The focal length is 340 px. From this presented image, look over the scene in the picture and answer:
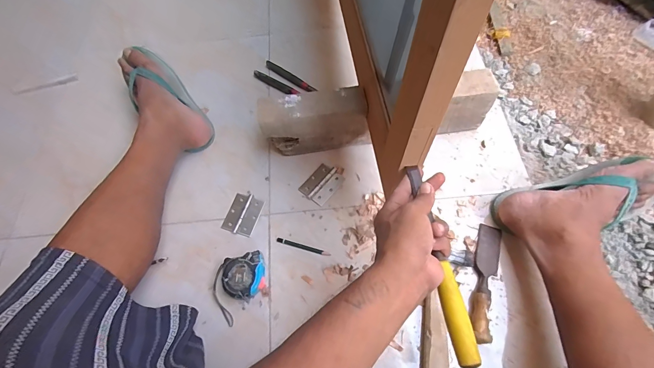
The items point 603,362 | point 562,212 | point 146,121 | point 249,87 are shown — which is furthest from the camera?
point 249,87

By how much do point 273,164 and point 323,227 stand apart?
0.170m

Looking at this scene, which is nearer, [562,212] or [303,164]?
[562,212]

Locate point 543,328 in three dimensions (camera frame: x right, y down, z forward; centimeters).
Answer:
(33.4, 22.4, 53.0)

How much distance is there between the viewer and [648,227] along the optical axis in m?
0.592

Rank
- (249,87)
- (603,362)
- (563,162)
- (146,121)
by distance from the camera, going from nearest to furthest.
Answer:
(603,362)
(146,121)
(563,162)
(249,87)

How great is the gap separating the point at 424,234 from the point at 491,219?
0.323 m

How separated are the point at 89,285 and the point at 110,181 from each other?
7.19 inches

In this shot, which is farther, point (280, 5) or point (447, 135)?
point (280, 5)

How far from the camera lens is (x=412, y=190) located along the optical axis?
0.436m

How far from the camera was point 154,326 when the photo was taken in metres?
0.476

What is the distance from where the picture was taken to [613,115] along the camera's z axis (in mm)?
720

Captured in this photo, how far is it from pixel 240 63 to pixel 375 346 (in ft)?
2.306

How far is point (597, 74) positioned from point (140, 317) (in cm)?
102.6

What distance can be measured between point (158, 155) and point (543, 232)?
25.44 inches

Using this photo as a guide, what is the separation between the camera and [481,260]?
1.898 ft

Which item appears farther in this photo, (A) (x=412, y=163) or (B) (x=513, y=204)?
(B) (x=513, y=204)

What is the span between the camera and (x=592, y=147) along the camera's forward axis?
688mm

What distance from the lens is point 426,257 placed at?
350mm

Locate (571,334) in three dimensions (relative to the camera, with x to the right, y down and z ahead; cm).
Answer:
(31.6, 19.5, 44.3)

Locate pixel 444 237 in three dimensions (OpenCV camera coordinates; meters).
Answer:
(0.134, 0.061, 0.390)

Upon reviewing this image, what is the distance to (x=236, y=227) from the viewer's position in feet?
2.045

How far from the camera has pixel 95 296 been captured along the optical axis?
432mm
